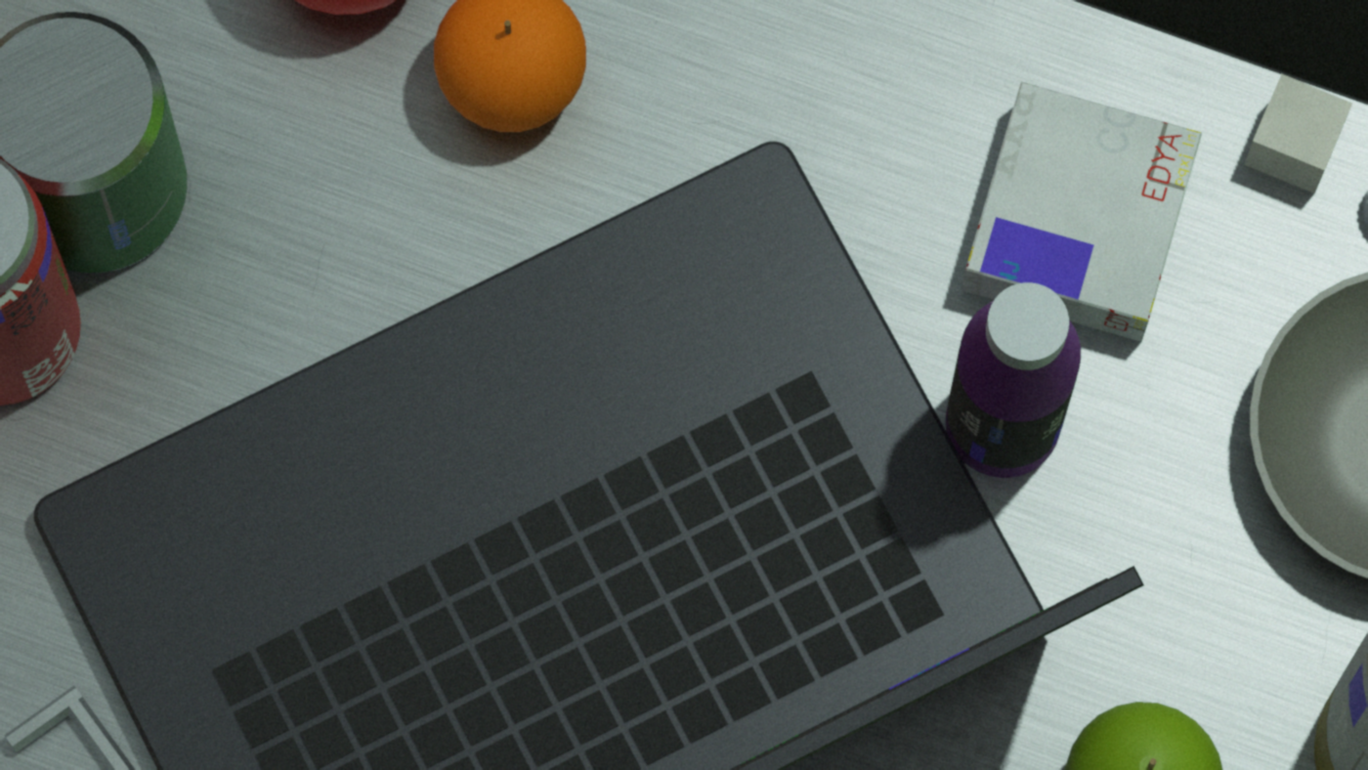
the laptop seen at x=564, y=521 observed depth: 2.03 metres
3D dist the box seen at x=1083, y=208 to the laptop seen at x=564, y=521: 0.24 metres
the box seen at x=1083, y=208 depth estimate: 2.05 metres
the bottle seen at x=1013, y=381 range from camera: 1.94 metres
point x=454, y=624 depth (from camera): 2.02 metres
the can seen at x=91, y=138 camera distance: 1.97 metres
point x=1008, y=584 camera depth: 2.02 metres
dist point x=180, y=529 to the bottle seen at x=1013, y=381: 0.34 metres
